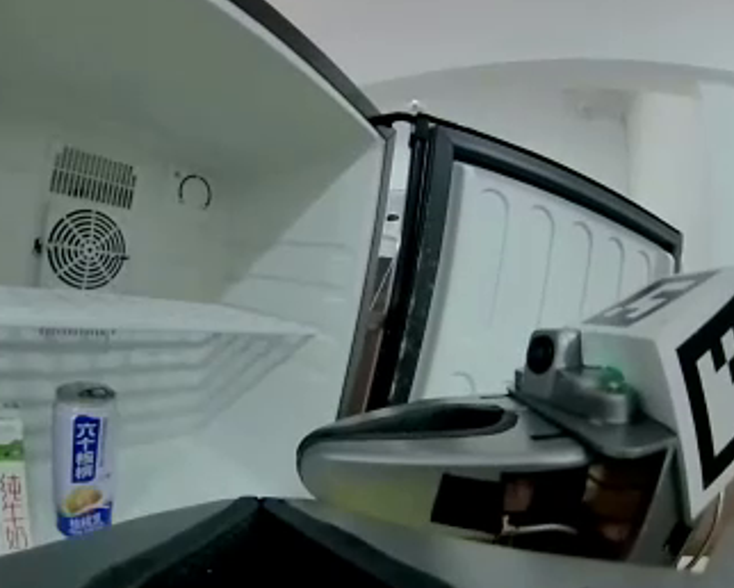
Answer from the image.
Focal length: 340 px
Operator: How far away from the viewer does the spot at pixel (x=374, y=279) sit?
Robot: roughly 340 mm
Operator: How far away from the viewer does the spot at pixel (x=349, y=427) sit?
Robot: roughly 139 mm
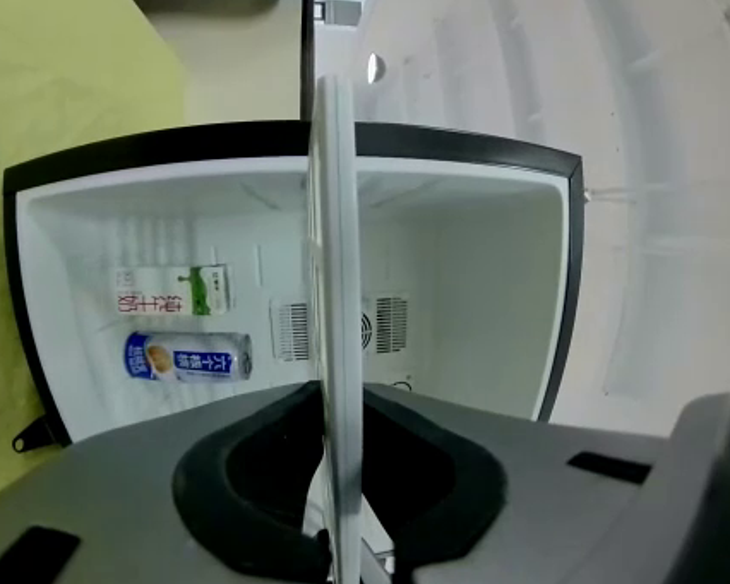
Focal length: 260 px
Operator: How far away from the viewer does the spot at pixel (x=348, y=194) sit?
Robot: roughly 75 mm
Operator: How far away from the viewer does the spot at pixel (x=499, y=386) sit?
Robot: roughly 268 mm
